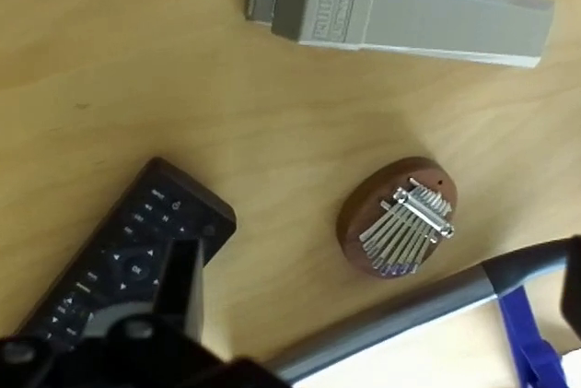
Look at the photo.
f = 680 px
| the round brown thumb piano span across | 0.069 meters |
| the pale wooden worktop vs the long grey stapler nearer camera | The long grey stapler |
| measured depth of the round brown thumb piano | 0.350 meters |
